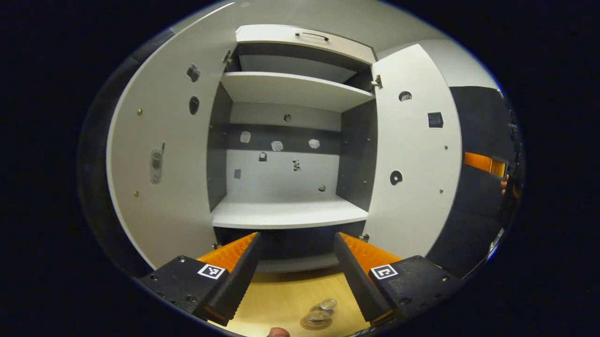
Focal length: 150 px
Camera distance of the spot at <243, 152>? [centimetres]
56.0

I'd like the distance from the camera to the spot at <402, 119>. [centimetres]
28.5

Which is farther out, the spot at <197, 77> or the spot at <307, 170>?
spot at <307, 170>

